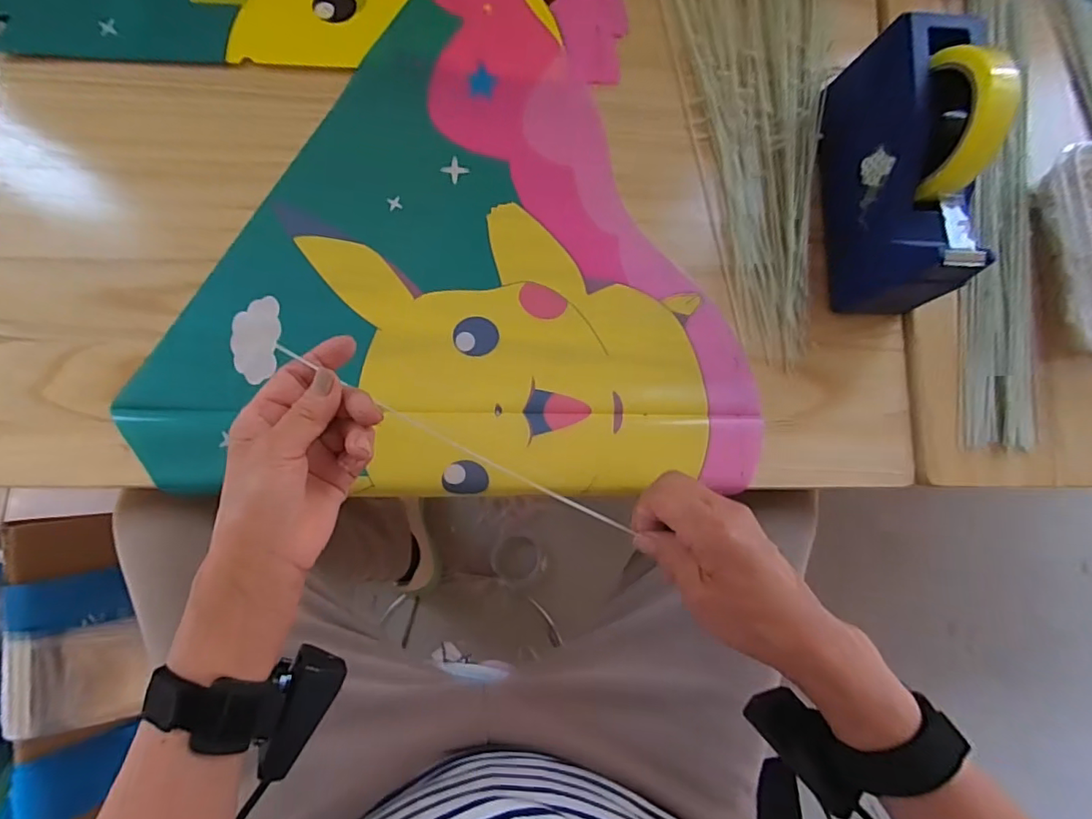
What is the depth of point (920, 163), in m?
0.39
